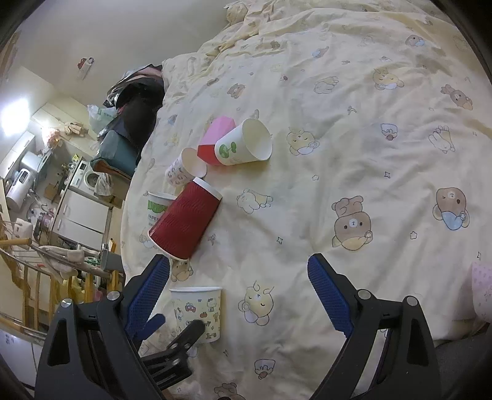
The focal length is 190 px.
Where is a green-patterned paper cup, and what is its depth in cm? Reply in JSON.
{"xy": [157, 203], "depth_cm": 34.7}
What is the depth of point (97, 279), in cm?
159.7
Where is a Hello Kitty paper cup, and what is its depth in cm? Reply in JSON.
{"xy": [188, 166], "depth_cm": 35.9}
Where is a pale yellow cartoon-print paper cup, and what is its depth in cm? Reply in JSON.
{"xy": [192, 303], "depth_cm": 19.6}
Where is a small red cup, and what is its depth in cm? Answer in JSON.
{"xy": [178, 231], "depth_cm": 28.9}
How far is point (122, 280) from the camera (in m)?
1.33
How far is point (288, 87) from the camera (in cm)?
32.2
